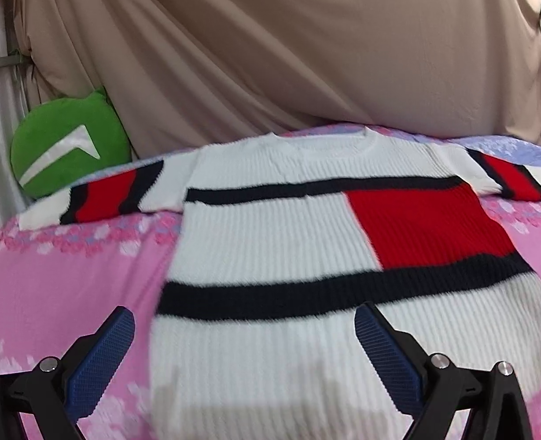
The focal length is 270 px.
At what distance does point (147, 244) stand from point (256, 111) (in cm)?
41.7

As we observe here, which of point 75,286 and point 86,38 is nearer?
point 75,286

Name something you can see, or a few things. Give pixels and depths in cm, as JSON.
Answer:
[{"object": "pink floral bedsheet", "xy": [23, 292], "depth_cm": 24.8}]

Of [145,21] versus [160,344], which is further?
[145,21]

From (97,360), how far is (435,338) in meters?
0.23

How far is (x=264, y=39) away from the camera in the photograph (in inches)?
17.75

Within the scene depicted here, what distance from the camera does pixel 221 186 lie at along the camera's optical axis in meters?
0.40

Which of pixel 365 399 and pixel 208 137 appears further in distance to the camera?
pixel 208 137

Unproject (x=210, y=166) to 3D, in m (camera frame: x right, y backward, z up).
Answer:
(-0.101, -0.444, 0.091)

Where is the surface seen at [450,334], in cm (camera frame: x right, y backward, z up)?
(15.7, -17.9, -9.5)

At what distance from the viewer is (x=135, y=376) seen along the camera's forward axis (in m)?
0.17

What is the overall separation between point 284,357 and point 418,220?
23.9cm

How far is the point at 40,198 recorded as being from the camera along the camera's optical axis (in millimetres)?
520

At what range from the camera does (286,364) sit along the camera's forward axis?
0.593ft

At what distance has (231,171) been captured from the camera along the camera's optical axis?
0.43 meters

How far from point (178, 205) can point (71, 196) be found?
256mm

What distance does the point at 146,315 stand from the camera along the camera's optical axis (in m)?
0.23

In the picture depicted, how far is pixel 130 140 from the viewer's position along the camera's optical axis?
617mm
